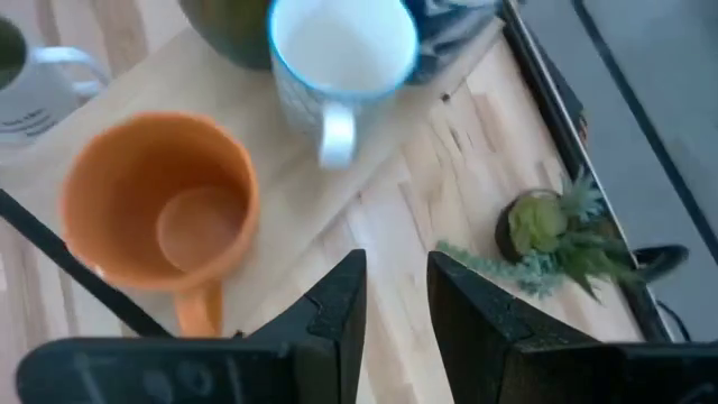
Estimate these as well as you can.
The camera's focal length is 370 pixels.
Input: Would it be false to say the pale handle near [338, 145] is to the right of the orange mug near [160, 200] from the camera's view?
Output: no
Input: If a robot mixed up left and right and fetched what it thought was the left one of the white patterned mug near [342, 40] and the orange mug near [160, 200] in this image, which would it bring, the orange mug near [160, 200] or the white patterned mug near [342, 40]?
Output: the white patterned mug
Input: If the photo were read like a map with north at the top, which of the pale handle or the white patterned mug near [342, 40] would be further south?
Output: the pale handle
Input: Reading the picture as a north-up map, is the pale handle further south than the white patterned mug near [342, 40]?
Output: yes
